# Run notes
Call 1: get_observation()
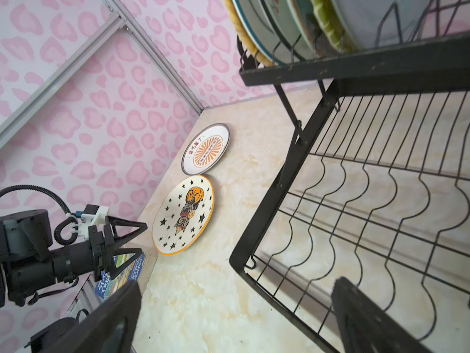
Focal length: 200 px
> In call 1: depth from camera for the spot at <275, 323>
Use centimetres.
30.2 centimetres or so.
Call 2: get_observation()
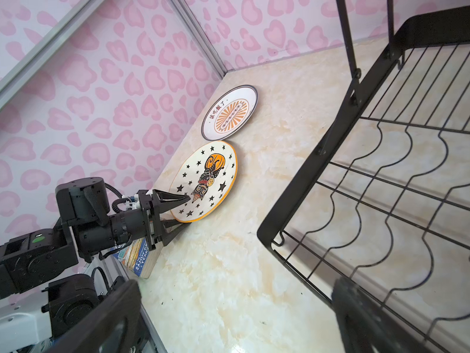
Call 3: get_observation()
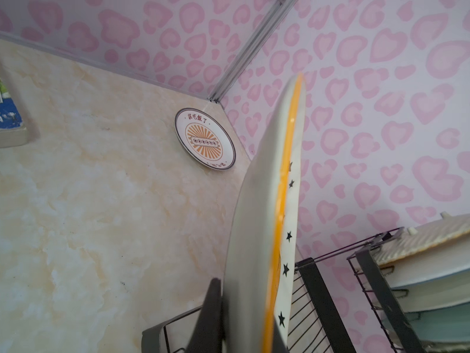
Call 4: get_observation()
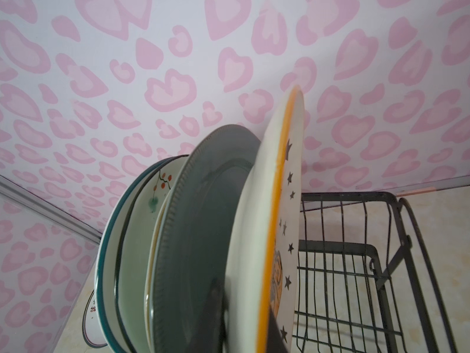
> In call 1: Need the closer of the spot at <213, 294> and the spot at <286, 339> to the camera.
The spot at <286, 339> is closer.
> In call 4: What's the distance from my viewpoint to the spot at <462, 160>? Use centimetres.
About 41.8 centimetres from the camera.
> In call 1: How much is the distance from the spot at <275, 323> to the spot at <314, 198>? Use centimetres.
The distance is about 20.4 centimetres.
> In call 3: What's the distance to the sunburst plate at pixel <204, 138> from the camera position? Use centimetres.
Close to 56.7 centimetres.
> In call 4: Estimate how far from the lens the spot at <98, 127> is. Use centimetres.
The camera is 42.3 centimetres from the spot at <98, 127>.
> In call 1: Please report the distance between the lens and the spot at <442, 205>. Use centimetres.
Roughly 25.9 centimetres.
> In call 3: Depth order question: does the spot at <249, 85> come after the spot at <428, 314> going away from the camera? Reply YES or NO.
YES
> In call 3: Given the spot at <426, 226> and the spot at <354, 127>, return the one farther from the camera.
The spot at <354, 127> is more distant.
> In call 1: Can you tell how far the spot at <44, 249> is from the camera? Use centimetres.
Looks like 32.5 centimetres.
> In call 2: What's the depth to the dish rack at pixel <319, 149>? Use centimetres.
Close to 28.9 centimetres.
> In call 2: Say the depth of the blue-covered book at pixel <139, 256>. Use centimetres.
Close to 46.9 centimetres.
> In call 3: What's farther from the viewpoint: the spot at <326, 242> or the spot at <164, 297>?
I think the spot at <326, 242>.
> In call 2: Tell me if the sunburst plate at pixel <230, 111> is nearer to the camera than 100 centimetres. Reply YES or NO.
YES
